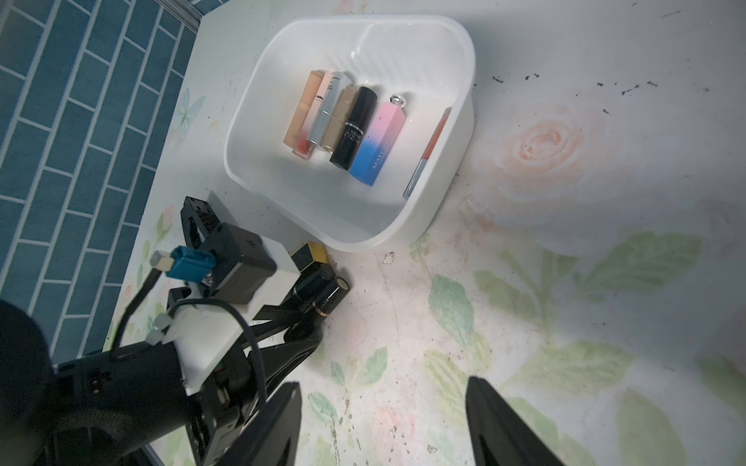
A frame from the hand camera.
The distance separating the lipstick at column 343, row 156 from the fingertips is 21.2 cm.
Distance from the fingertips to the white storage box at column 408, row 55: 23.7 cm.
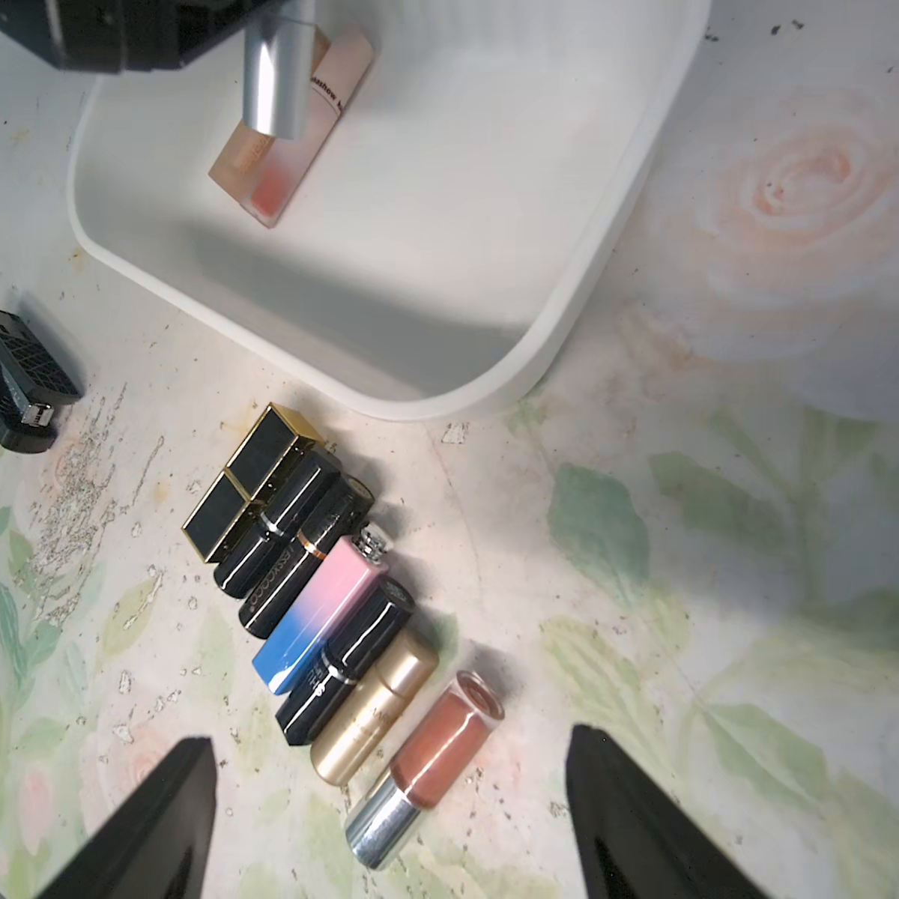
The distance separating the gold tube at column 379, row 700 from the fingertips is 10.9 cm.
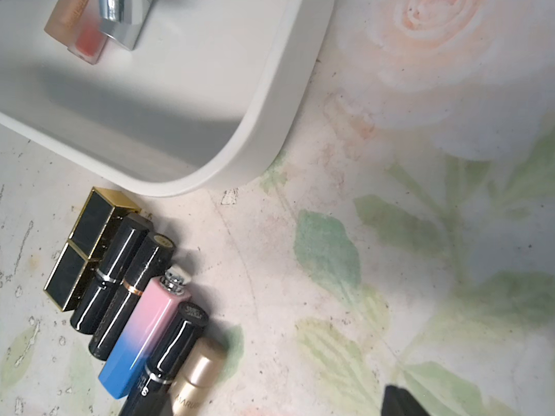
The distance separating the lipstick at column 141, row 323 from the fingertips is 13.0 cm.
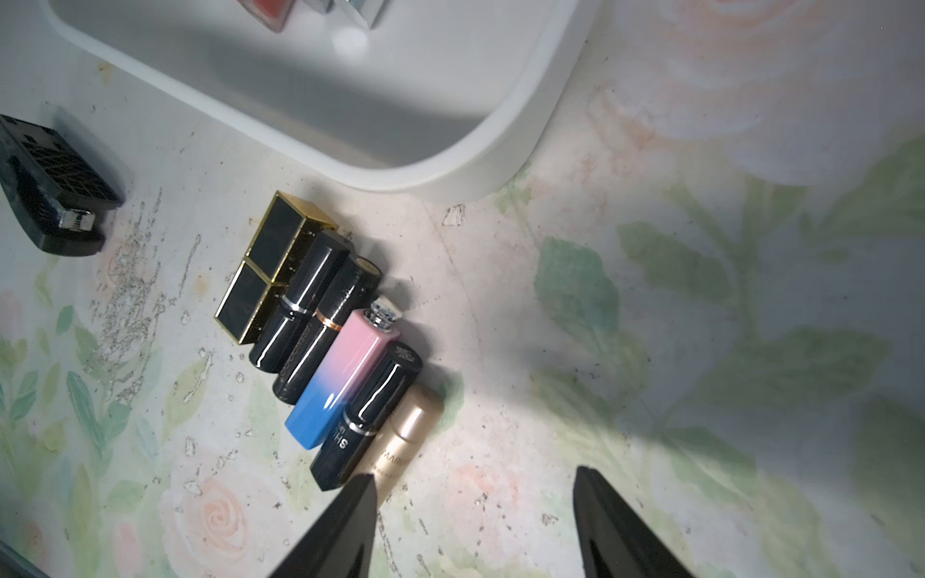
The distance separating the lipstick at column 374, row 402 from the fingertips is 7.0 cm.
